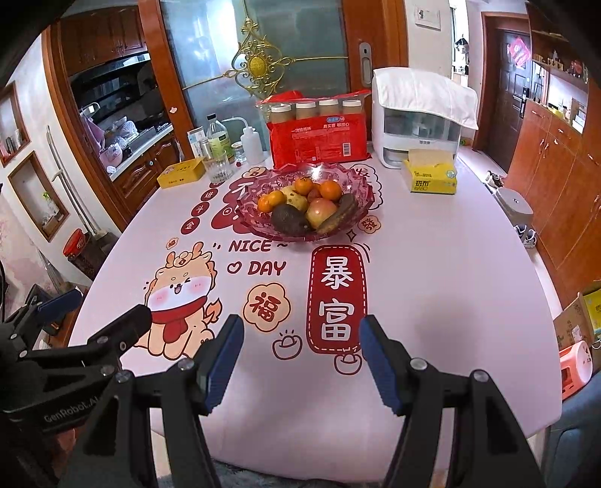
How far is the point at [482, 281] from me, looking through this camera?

I'd say 33.7 centimetres.

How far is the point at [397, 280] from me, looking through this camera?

I'd say 37.0 centimetres.

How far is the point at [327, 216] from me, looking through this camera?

I'd say 41.4 centimetres.

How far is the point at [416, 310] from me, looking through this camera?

I'd say 33.0 centimetres.

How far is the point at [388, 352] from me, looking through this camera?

I'd say 8.6 centimetres.

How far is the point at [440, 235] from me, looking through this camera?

I'd say 42.1 centimetres.

